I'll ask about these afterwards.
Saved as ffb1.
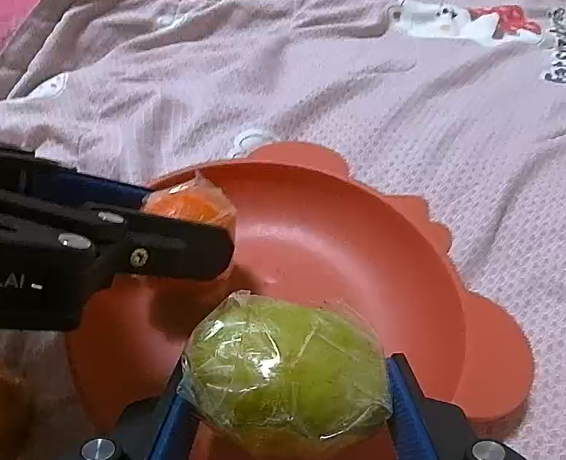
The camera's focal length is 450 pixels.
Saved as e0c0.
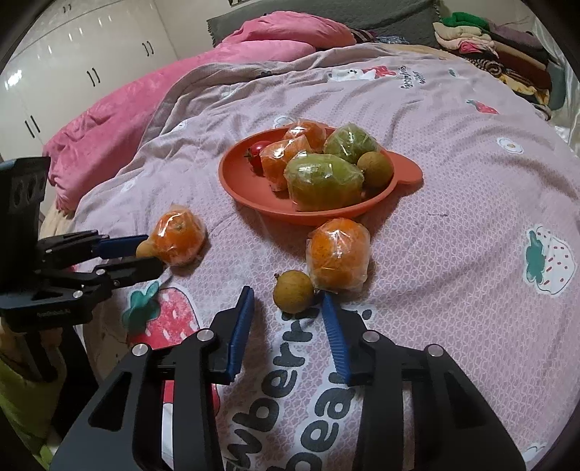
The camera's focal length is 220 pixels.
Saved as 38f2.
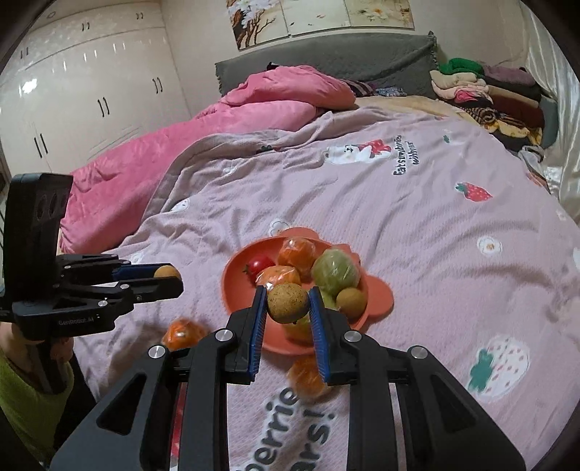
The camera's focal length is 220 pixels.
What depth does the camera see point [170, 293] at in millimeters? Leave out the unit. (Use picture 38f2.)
156
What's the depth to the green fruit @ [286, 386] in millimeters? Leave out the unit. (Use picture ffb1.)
89
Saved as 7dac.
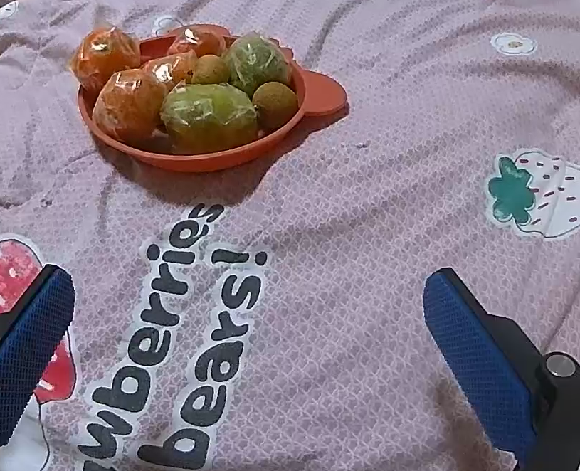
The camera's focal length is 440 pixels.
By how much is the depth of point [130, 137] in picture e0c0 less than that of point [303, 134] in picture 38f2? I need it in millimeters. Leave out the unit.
201
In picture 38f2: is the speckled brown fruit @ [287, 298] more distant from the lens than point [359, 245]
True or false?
false
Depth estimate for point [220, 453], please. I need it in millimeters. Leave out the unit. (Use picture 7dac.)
138
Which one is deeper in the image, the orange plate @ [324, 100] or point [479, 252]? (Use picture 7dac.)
orange plate @ [324, 100]
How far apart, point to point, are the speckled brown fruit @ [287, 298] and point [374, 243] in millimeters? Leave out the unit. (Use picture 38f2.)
164
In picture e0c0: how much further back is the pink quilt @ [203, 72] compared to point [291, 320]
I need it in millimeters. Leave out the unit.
227
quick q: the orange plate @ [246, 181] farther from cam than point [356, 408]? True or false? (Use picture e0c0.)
true
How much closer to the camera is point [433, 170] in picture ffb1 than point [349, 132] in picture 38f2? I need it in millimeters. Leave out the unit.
365
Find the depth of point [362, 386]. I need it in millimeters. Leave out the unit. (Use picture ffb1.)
94
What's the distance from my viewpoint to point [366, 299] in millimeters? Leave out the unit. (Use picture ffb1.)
166
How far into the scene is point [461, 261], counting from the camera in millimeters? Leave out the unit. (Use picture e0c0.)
97
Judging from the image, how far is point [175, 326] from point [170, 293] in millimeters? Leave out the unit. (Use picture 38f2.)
48
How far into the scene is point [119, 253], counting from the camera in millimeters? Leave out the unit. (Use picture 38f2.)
317
